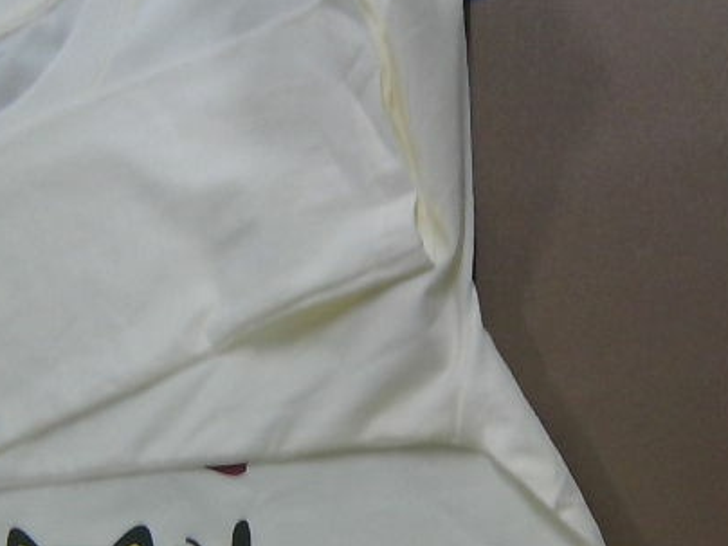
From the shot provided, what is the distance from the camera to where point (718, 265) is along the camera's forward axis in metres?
0.292

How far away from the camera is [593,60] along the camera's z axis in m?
0.310

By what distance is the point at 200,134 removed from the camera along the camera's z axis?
1.192ft

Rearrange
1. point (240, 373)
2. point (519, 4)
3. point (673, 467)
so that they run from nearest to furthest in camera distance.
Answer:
point (673, 467)
point (519, 4)
point (240, 373)

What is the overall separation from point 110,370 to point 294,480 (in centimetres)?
9.8

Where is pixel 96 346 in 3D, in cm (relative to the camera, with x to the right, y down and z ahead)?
(-11.8, 3.3, 37.5)

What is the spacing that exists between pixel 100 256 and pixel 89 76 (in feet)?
0.265

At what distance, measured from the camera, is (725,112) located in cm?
29.3

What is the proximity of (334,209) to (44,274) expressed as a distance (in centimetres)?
14.3

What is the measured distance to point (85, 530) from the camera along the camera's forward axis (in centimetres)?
37.6

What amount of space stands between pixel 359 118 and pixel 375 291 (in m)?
0.070

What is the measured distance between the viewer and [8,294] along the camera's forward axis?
39.4cm

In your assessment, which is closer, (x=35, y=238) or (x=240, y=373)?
(x=240, y=373)

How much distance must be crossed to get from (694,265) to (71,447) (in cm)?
27.7

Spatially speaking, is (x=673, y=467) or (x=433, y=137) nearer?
(x=673, y=467)

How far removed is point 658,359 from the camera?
0.978 ft

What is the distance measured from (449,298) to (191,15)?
6.52 inches

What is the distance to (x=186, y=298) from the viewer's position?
14.27 inches

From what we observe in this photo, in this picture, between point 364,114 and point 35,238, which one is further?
point 35,238

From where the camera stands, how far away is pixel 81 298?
0.380 metres

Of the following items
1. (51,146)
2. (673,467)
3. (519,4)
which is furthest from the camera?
(51,146)

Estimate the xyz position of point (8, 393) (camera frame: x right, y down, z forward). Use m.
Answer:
(-0.163, 0.056, 0.391)

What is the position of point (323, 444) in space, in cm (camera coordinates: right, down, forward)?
(-1.7, 7.0, 33.9)
